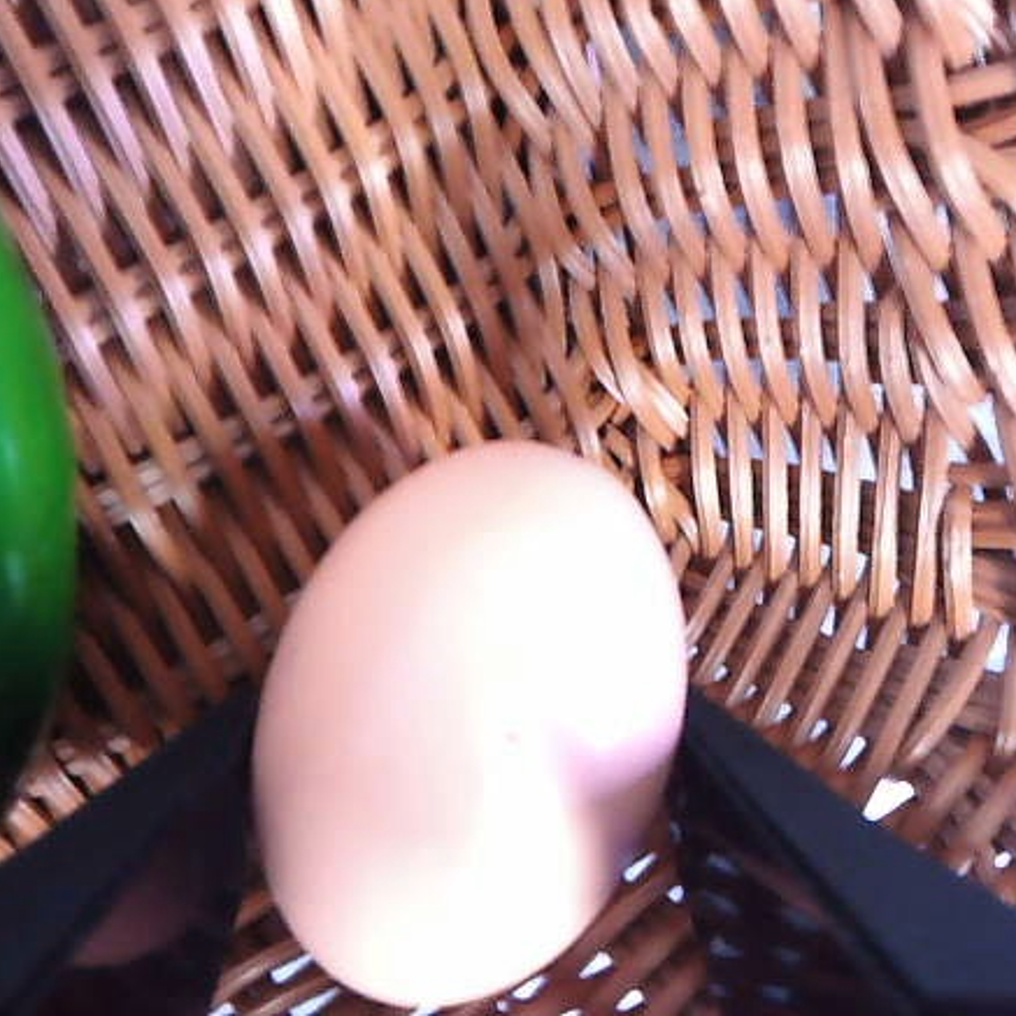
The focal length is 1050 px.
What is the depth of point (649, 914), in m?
0.129
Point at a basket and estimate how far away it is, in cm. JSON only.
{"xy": [763, 203], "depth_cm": 11.5}
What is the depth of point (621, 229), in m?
0.129
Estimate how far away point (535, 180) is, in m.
0.129
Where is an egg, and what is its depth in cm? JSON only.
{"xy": [470, 719], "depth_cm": 9.2}
